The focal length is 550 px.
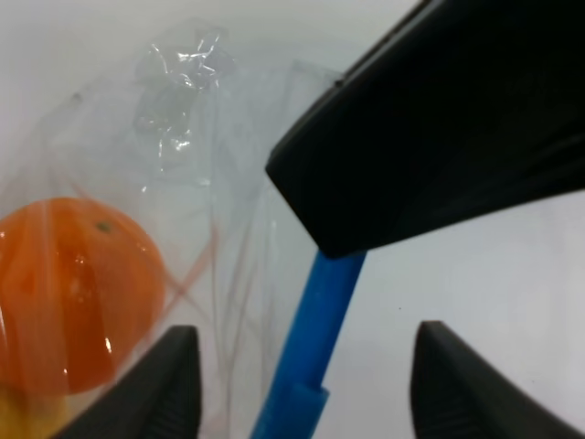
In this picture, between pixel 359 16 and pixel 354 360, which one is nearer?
pixel 354 360

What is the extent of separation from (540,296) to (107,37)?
310mm

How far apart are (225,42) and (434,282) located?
0.676ft

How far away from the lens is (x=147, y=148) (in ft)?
1.083

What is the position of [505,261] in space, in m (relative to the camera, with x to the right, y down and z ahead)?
(0.105, 0.022, 0.274)

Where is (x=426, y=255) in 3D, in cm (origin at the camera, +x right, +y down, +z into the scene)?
(6.8, 2.0, 28.0)

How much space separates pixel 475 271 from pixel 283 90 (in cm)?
15.6

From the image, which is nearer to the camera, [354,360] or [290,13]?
[354,360]

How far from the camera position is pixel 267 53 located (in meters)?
0.356

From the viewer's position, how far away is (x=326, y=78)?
1.119 ft

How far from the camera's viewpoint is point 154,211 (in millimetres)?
309

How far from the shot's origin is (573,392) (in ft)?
0.793

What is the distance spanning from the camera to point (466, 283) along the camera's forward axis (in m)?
0.270

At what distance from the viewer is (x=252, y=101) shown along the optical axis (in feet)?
1.111

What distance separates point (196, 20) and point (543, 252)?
261mm

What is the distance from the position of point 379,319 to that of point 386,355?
0.67 inches

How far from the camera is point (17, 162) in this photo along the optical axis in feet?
1.100

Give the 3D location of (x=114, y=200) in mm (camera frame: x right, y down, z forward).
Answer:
(-99, -9, 314)

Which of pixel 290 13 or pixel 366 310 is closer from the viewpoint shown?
pixel 366 310

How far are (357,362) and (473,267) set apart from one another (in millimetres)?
74

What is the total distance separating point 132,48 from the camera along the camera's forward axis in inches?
14.60
